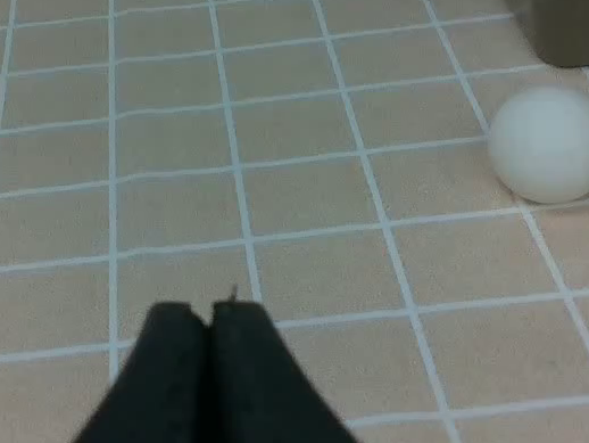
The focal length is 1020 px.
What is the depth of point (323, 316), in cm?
32.5
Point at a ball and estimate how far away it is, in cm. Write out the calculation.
Position in the image: (553, 125)
Endpoints: (550, 87), (550, 203)
Size in pixels = 203 − 87 = 116 px
True size ≈ 3.9 cm
Distance from the camera = focal length × true size ÷ size in pixels = 1020 × 3.9 ÷ 116 = 34.3 cm
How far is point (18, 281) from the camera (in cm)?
35.0
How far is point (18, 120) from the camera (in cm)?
42.2
